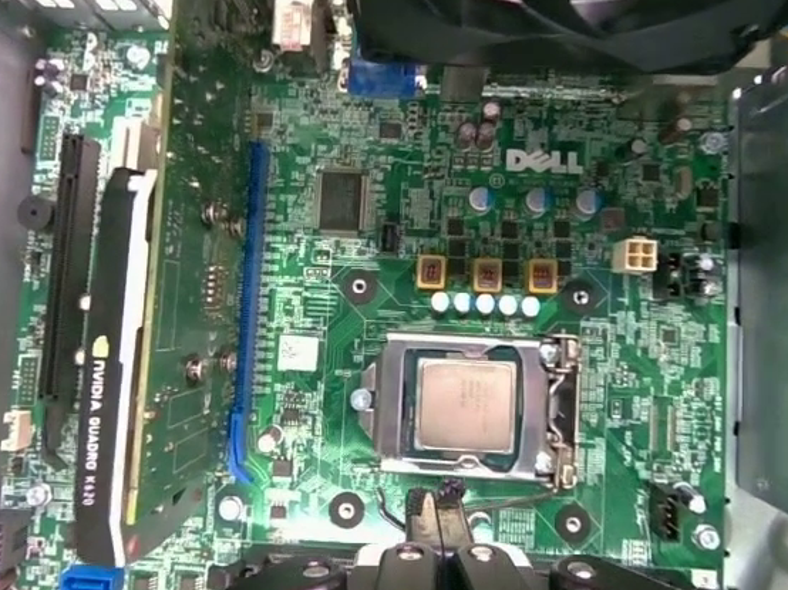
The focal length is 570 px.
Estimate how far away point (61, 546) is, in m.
0.188
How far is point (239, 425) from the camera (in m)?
0.176
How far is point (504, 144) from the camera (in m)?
0.195
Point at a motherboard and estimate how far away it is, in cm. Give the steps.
Location: (344, 299)
Edge pixels: (26, 269), (726, 274)
Apparent size = sqrt((726 - 26)^2 + (274 - 269)^2) = 700 px
Physical size: about 24.1 cm
Distance from the camera = focal length * physical size / apparent size = 570 * 24.1 / 700 = 19.6 cm
